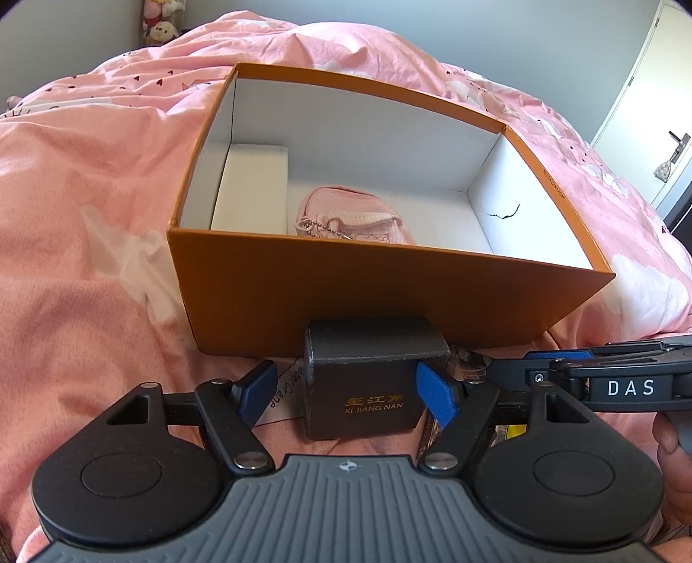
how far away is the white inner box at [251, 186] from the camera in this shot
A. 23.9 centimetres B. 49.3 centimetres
A
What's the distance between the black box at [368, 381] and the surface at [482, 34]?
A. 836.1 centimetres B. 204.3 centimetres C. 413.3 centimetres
B
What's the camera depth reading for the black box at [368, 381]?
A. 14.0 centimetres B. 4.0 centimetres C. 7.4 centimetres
A
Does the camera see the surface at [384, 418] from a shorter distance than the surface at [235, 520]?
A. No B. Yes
A
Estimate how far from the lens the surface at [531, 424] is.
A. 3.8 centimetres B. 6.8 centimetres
B
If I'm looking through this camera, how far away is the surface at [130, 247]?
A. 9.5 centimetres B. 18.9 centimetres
B
